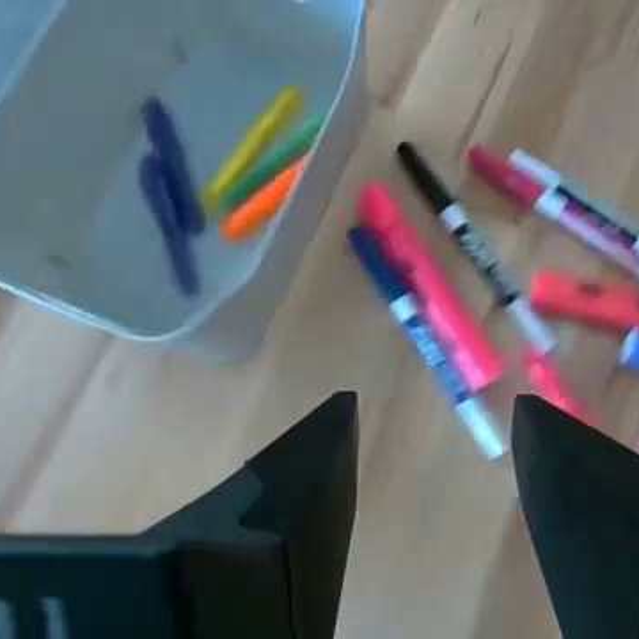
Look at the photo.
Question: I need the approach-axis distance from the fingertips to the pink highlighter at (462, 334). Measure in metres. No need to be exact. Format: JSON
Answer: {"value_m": 0.16}

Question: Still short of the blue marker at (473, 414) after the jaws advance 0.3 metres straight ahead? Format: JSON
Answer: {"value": false}

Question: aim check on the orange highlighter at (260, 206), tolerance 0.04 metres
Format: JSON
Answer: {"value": false}

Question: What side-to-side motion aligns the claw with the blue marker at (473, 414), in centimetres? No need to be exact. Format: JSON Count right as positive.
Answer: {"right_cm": 3}

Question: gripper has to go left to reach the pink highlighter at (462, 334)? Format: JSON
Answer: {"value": false}

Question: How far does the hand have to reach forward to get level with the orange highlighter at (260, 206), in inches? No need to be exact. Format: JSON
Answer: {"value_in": 8}

